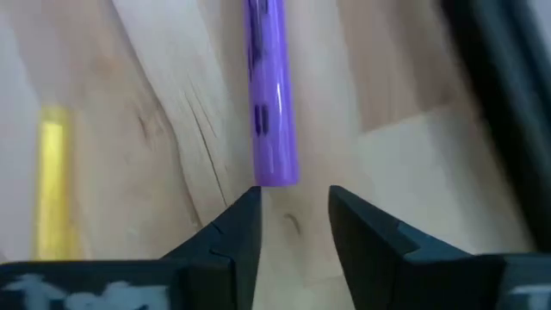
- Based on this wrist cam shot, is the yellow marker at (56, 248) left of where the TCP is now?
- Yes
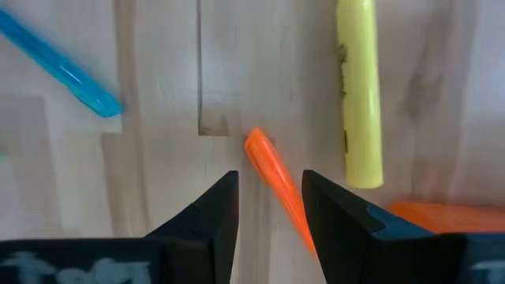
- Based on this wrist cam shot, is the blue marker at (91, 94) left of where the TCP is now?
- Yes
